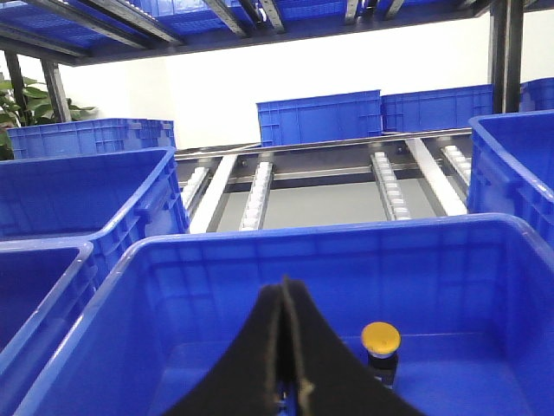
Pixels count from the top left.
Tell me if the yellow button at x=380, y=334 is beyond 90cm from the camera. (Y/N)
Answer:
N
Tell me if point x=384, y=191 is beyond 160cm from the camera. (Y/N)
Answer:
N
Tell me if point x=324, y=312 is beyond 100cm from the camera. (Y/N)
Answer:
N
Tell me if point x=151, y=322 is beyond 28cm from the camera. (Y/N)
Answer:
Y
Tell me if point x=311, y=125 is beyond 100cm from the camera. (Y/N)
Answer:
Y
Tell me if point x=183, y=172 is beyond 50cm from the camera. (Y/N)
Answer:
Y
